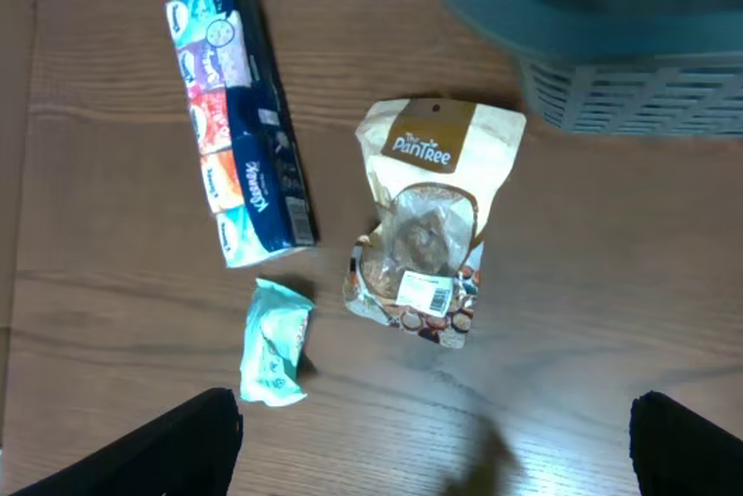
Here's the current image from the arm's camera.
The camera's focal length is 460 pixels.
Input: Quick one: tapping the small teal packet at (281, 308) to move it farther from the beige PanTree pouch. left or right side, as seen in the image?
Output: right
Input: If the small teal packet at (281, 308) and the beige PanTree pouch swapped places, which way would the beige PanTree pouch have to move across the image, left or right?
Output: left
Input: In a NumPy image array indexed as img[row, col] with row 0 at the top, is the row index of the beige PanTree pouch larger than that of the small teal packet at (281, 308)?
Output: no
